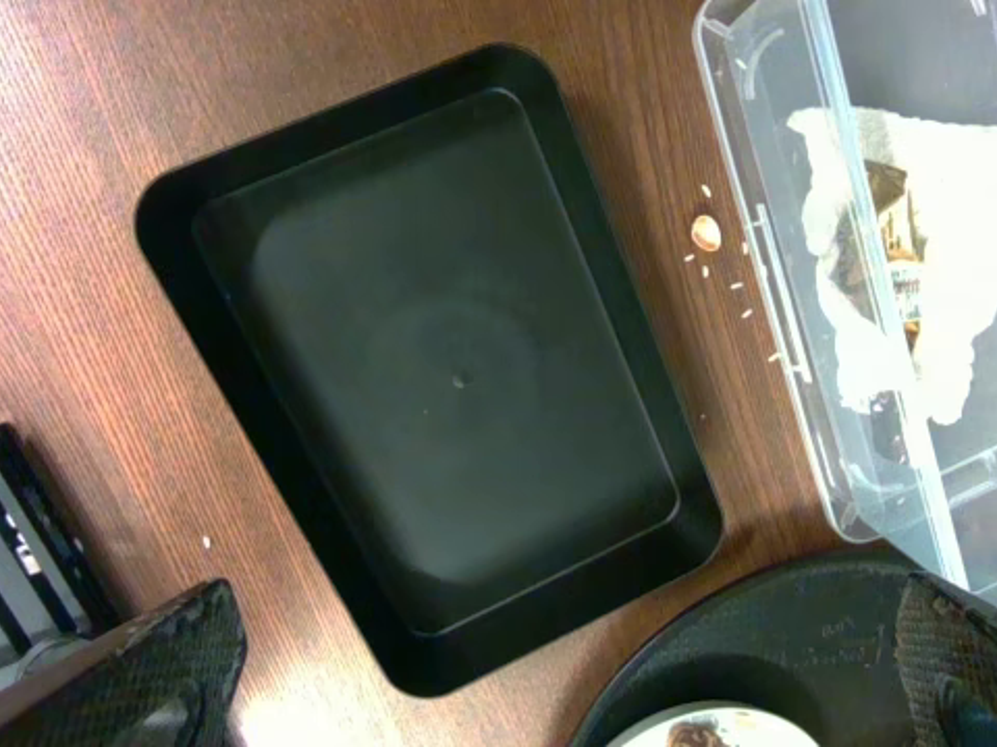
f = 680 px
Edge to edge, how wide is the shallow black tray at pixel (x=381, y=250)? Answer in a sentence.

The span of the shallow black tray at pixel (x=381, y=250) from edge to edge is 19.9 cm.

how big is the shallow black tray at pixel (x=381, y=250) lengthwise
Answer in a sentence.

The span of the shallow black tray at pixel (x=381, y=250) along its longest direction is 28.2 cm.

